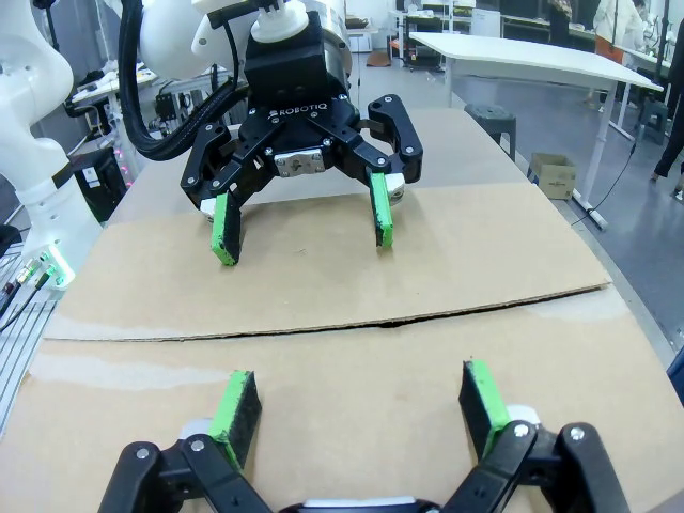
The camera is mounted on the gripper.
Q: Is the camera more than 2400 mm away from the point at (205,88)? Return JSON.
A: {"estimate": false}
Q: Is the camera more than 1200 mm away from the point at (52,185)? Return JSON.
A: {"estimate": false}
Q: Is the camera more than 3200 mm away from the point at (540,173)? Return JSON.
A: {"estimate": false}
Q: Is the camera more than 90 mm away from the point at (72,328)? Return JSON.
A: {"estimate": true}
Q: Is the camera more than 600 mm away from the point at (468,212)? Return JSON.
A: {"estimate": false}
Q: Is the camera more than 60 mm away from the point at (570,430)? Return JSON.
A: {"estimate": true}
